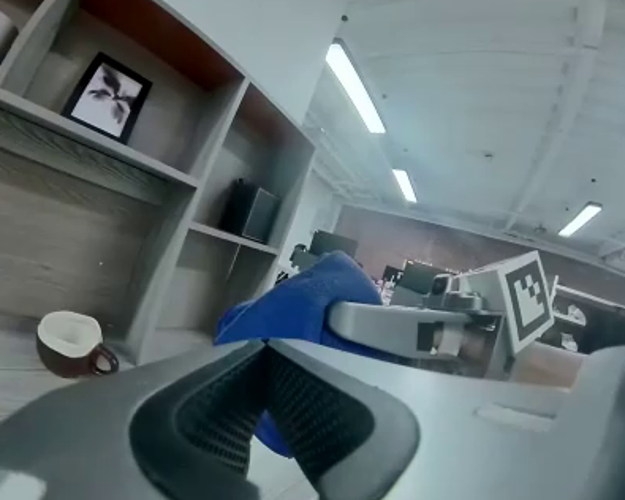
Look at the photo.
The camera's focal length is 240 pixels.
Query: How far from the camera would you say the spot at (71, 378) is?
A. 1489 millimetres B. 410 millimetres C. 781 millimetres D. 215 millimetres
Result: D.
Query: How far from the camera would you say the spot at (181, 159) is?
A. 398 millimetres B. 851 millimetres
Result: A.
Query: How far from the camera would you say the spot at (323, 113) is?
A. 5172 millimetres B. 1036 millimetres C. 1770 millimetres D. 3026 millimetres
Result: D.
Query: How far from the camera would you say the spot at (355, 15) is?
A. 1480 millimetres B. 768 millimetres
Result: A.
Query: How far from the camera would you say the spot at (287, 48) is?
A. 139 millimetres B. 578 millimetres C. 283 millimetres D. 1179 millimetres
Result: B.
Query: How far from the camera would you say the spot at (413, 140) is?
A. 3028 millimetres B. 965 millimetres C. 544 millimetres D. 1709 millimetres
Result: A.
